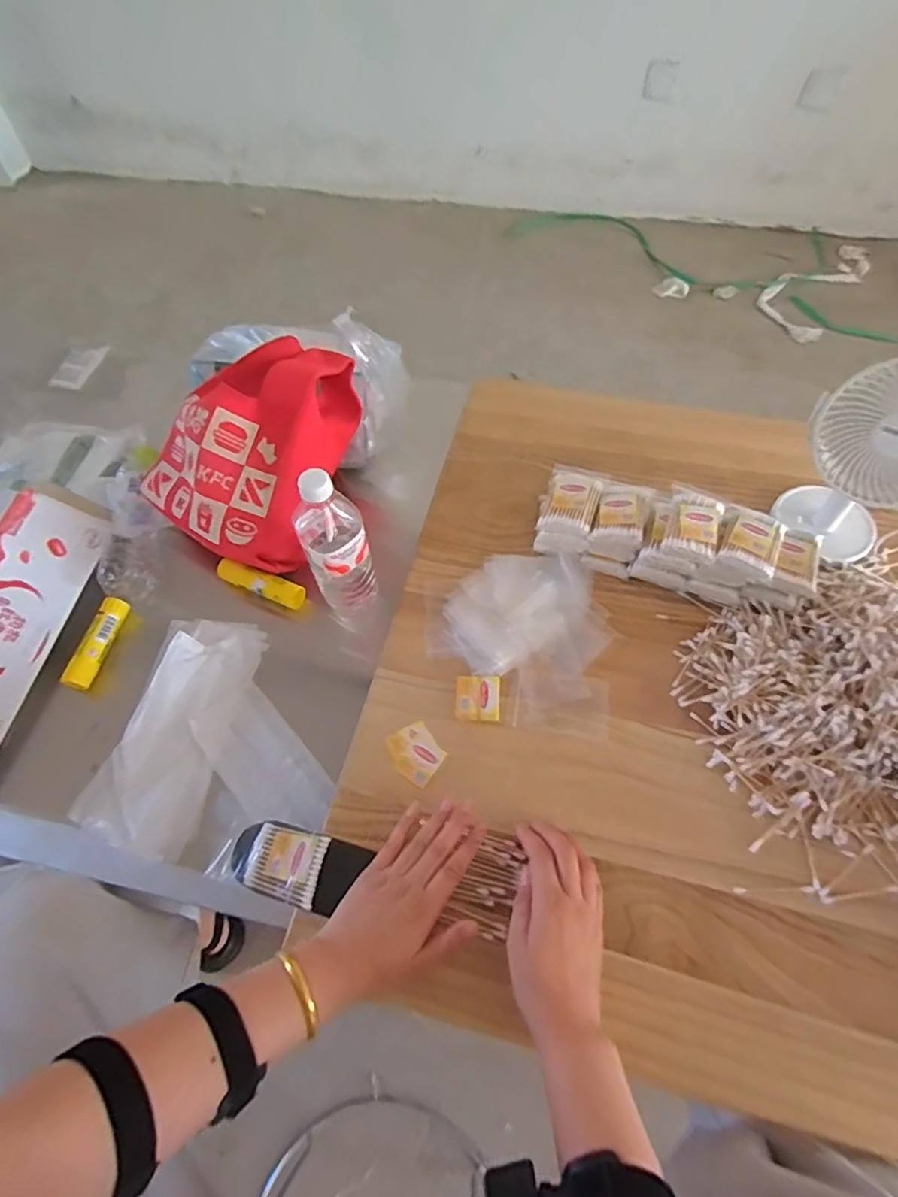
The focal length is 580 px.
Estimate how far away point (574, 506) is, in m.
0.645
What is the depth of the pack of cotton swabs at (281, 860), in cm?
54.2
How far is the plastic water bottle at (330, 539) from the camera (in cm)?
64.1
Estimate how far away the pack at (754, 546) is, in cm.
61.2
